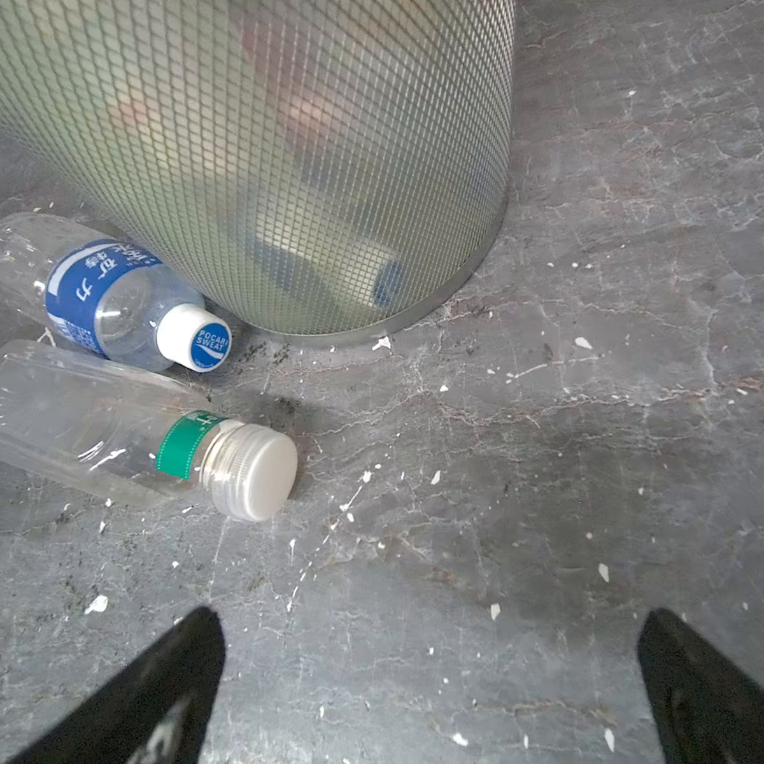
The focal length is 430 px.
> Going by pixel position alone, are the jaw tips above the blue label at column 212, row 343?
no
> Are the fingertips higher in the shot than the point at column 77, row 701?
yes
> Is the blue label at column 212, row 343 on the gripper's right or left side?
left
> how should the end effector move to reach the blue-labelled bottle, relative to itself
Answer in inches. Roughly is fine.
7 inches to the left; 1 inch up; 6 inches forward
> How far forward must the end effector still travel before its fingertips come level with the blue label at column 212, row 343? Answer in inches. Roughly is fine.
6 inches
